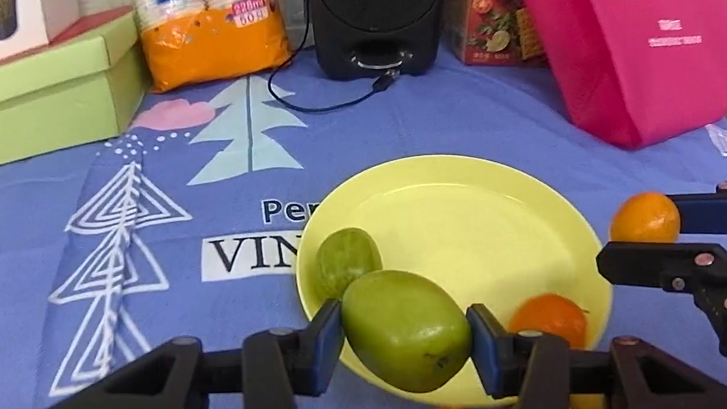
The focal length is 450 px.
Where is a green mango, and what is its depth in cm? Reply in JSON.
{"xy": [406, 328], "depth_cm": 12.2}
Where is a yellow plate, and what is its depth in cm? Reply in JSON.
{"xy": [476, 226], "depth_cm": 29.0}
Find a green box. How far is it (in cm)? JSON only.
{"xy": [75, 92], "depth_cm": 29.0}
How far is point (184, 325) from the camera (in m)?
0.21
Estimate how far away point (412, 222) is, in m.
0.29
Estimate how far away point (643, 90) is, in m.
0.35
